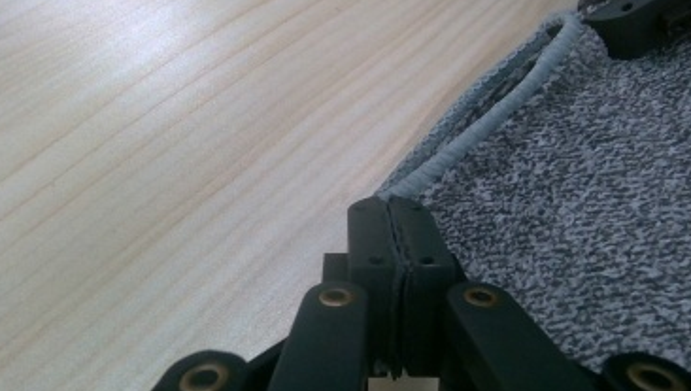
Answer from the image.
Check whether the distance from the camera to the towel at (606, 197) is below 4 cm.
Nope
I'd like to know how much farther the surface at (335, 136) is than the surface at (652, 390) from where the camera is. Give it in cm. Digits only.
8.4
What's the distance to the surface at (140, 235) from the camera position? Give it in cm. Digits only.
11.7
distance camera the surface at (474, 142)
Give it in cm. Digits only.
11.5
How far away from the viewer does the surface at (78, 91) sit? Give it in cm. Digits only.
14.1
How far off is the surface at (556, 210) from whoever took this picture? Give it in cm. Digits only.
10.1
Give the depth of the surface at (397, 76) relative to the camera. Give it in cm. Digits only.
15.0
